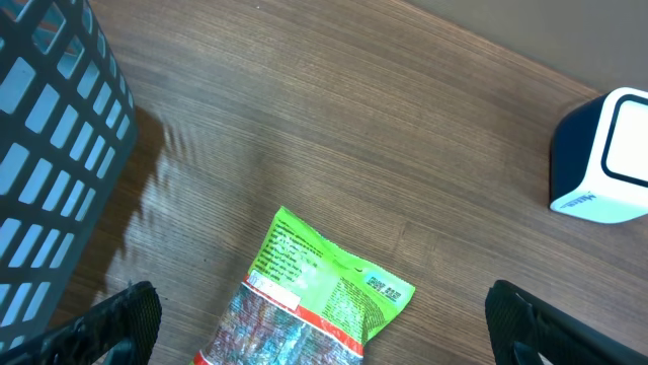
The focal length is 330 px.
what is distance of point (525,139) to the camera
(in m) Tell me briefly.
=> Approximately 0.399 meters.
Estimate the real-world distance between point (510,156) and point (69,220). (in m) Tell me briefly.
=> Roughly 0.439 meters.
Tell me by how much point (510,156) is farther from the camera than point (94,125). (in m) Tell me briefly.
=> It's 0.156 meters deeper.
Assess if point (69,220) is at a larger distance from the camera than point (488,245). True or false?
=> False.
what is distance of point (316,94) to the camera
(in m) Tell me briefly.
=> The depth is 0.375 meters.
Tell me how far into the scene point (323,60) sits, measured from the camera. (in m) Tell me briefly.
=> Point (323,60) sits about 0.392 meters away.
